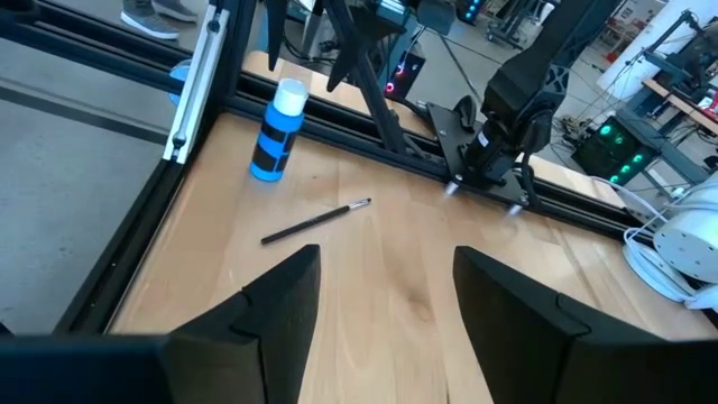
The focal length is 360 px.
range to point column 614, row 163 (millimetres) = 3054
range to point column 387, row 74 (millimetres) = 1797
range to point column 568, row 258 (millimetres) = 485
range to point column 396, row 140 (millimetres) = 453
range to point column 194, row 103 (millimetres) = 339
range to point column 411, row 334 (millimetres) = 302
